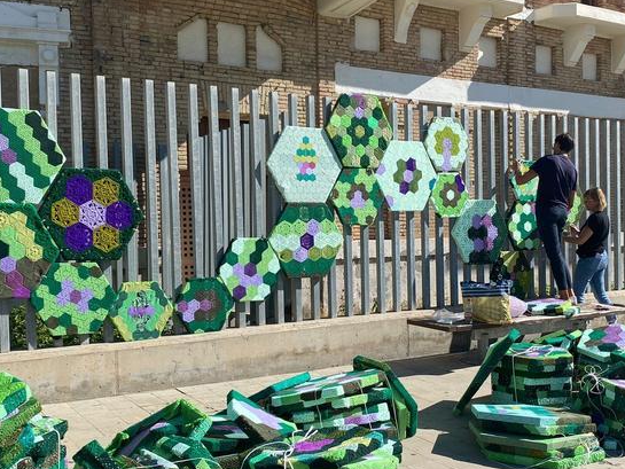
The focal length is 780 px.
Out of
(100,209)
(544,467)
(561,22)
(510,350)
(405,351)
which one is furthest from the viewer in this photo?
(561,22)

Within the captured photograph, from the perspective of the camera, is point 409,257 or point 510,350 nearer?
point 510,350

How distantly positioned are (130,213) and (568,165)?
16.3 ft

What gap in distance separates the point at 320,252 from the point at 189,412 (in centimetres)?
372

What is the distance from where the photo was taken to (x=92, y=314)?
685 centimetres

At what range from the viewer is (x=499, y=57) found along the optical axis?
18406mm

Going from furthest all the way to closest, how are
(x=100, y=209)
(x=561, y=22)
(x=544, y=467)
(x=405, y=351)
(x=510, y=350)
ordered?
(x=561, y=22)
(x=405, y=351)
(x=100, y=209)
(x=510, y=350)
(x=544, y=467)

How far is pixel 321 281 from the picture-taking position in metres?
8.16

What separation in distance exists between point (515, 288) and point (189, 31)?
8210mm

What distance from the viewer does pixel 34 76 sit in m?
13.7

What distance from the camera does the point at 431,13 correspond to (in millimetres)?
17161

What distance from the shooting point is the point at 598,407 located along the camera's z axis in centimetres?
537

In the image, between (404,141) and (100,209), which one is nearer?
(100,209)

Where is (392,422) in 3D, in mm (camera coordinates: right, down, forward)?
(544, 1273, 5223)

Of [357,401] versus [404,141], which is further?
[404,141]

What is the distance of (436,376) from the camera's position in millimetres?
7607

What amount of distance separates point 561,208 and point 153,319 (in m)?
4.79

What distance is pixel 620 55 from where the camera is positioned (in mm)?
20001

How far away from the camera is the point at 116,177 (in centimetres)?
696

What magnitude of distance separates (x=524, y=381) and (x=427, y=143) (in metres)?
3.69

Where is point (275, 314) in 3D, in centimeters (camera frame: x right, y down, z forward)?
(-37, 82, 795)

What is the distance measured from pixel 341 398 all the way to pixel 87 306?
2873mm

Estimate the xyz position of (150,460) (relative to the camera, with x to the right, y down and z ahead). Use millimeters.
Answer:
(-812, 1140, 3974)
